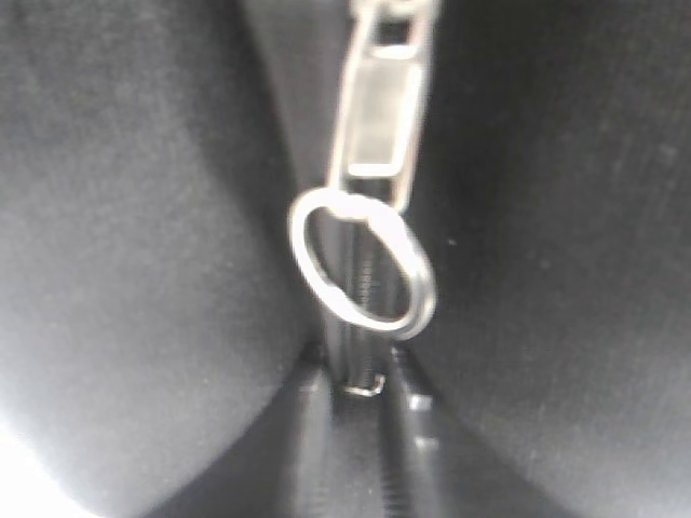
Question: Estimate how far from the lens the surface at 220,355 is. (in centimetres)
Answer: ~11.8 centimetres

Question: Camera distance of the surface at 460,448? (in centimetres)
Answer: ~8.5 centimetres

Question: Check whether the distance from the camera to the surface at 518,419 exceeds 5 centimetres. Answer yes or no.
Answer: yes

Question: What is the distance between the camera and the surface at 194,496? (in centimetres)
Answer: ~7.3 centimetres

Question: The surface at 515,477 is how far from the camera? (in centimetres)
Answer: ~7.9 centimetres

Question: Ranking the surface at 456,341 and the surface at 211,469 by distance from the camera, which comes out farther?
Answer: the surface at 456,341

